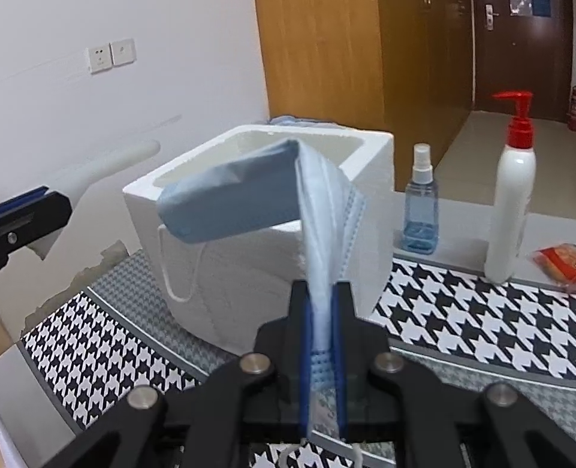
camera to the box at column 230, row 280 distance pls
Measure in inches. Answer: 10.1 in
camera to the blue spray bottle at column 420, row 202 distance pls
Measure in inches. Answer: 15.3 in
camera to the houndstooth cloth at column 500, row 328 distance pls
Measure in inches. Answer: 11.7 in
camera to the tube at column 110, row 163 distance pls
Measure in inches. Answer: 7.4 in
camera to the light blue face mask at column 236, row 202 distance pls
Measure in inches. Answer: 6.5 in
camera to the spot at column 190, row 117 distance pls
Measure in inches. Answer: 52.4 in
